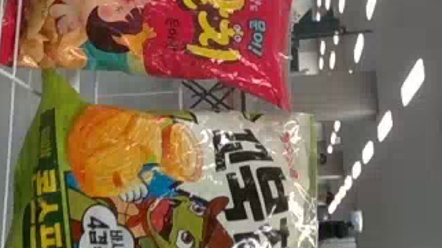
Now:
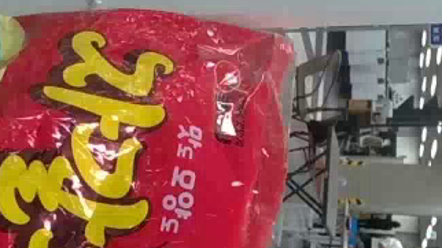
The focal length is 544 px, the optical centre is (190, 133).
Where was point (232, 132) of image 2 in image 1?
out of view
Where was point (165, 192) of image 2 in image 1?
out of view
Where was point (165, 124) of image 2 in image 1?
out of view
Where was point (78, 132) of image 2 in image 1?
out of view
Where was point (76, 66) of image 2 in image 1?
out of view
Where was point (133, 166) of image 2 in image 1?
out of view
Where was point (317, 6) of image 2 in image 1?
out of view
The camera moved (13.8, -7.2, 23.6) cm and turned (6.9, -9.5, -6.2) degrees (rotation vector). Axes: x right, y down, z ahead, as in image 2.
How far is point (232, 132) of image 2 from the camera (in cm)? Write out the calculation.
In image 1: out of view, so can't triangulate
Depth ≈ 21.7 cm
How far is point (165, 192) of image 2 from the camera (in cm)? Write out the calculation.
In image 1: out of view, so can't triangulate
Depth ≈ 19.7 cm
